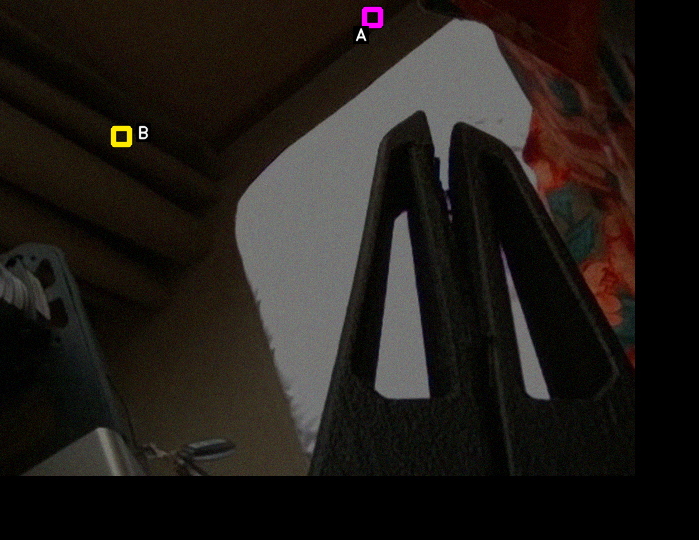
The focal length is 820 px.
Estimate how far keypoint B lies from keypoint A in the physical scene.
0.60 metres
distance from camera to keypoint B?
1.62 metres
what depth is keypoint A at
1.78 metres
